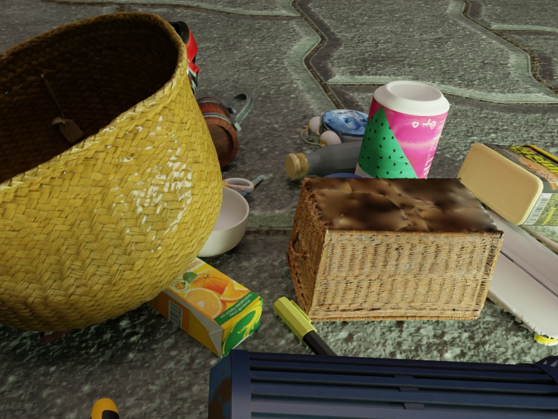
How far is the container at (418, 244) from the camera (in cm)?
59.3
